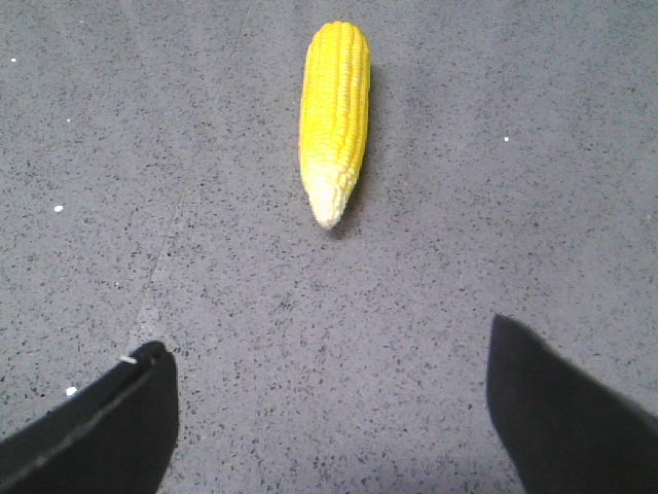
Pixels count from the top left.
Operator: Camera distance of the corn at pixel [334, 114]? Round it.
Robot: The corn at pixel [334, 114] sits about 33 centimetres away.
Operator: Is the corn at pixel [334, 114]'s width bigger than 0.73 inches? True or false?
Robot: True
